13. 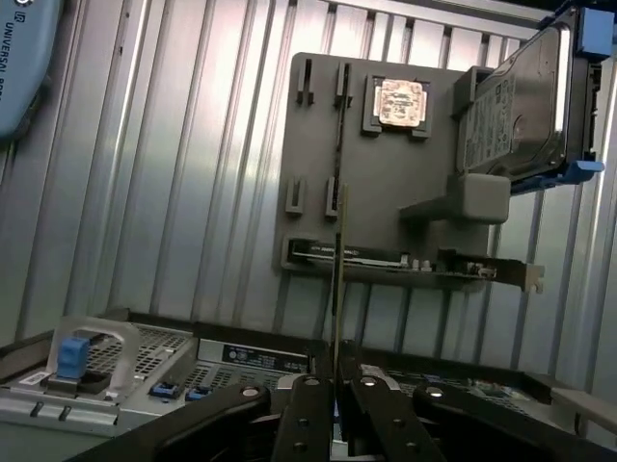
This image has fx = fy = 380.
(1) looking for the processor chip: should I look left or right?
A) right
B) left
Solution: A
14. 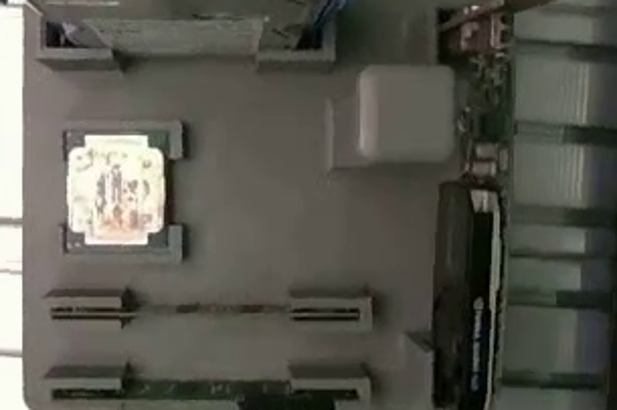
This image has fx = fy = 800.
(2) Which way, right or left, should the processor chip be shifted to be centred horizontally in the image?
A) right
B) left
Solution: A
